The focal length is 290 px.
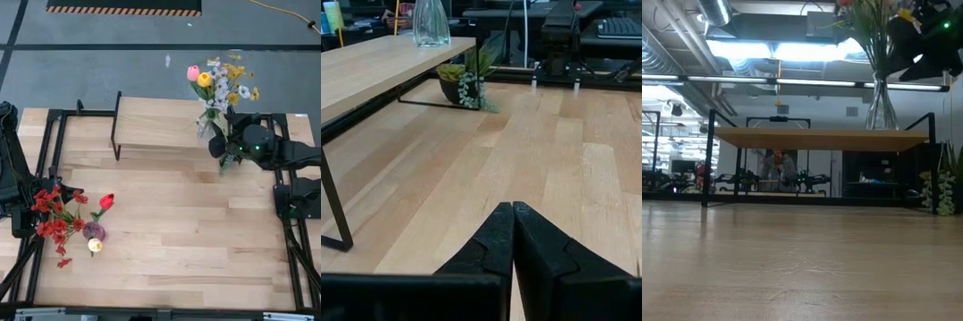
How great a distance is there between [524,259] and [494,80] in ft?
2.54

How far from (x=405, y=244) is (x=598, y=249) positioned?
0.20 metres

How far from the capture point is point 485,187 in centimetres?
38.5

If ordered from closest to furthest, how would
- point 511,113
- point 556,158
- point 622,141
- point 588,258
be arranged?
point 588,258 < point 556,158 < point 622,141 < point 511,113

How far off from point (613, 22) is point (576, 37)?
596 mm

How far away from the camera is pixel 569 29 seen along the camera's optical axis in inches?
26.49

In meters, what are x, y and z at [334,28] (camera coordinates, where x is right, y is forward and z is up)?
(-1.107, 2.144, 0.999)

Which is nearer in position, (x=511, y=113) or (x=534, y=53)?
(x=511, y=113)

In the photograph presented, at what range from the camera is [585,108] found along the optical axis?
627mm

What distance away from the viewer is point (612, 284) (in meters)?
0.04

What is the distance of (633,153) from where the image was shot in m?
0.46

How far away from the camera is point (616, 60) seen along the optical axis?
0.98m

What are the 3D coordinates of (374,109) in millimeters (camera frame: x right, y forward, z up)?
(-239, 641, 115)

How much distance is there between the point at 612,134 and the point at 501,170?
0.774 feet

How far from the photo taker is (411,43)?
1.658ft

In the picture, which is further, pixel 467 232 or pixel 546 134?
pixel 546 134

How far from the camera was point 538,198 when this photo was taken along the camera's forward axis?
0.36 metres

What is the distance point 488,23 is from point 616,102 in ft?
2.21

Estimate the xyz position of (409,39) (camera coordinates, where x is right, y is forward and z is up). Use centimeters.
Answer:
(-13.6, 53.5, 22.5)

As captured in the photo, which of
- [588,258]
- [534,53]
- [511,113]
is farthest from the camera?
[534,53]

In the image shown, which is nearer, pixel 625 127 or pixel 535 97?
pixel 625 127

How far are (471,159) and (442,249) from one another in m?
0.18

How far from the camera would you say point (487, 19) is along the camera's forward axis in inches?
43.84
